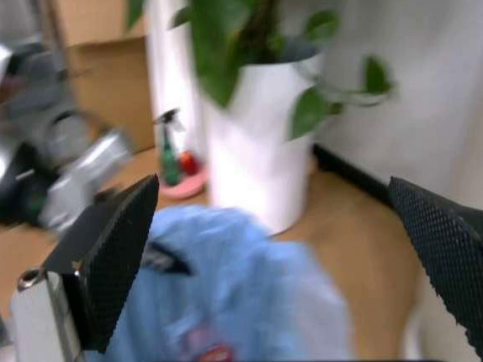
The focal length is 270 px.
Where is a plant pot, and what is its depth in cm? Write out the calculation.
Position in the image: (257, 168)
Edges: (207, 147), (310, 148)
Span in the image = sqrt((310 - 207)^2 + (148 - 147)^2) = 103 px
Physical span ≈ 31.9 cm
Depth = focal length * physical span / span in the image = 270 * 31.9 / 103 = 83.6 cm
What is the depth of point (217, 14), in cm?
49.4
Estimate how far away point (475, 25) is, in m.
0.673
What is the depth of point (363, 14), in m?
0.889
